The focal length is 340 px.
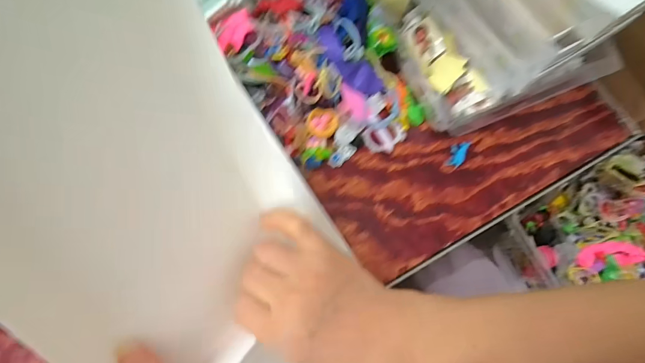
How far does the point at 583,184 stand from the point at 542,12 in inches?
19.14

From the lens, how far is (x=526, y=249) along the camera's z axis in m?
0.543

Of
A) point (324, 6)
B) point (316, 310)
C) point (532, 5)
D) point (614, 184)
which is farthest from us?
point (614, 184)

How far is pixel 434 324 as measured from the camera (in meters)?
0.224

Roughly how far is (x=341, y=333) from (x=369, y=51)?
0.296 metres

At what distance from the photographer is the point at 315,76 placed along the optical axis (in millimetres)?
365

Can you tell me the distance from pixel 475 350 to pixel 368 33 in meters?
0.323

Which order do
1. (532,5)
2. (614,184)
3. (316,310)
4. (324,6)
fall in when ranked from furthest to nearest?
(614,184), (324,6), (532,5), (316,310)

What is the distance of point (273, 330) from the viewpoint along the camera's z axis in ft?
0.694

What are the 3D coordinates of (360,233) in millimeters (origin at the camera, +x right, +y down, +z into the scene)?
(40, 54, 357)

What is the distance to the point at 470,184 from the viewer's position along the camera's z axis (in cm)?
37.1

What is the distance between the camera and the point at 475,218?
1.187ft

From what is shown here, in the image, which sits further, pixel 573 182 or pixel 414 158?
pixel 573 182

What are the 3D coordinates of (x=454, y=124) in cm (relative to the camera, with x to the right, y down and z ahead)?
(13.8, -5.9, 35.5)

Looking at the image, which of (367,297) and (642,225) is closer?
(367,297)

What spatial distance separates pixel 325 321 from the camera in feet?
0.682

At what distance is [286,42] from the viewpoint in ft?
1.204

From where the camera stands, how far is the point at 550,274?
0.532 metres

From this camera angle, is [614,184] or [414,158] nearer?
[414,158]

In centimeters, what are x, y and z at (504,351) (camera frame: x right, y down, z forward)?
(11.8, 11.0, 22.1)

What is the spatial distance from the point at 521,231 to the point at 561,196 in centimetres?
16.5

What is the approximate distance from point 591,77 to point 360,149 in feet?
0.867

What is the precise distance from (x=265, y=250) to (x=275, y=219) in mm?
23
